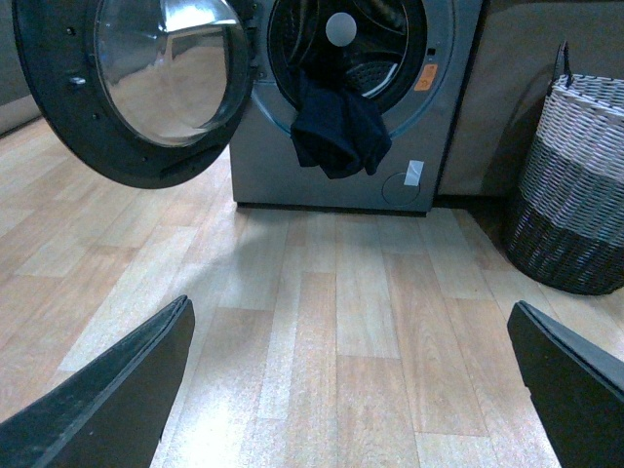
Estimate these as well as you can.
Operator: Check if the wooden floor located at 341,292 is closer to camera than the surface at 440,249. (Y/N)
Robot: Y.
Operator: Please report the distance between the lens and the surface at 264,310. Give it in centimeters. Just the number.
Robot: 87
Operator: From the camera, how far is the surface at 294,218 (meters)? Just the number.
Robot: 1.17
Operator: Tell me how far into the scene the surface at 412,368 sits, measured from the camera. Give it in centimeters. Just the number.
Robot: 76
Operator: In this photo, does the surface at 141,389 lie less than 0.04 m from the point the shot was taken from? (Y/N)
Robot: N.
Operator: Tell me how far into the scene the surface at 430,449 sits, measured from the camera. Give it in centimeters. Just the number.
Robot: 62
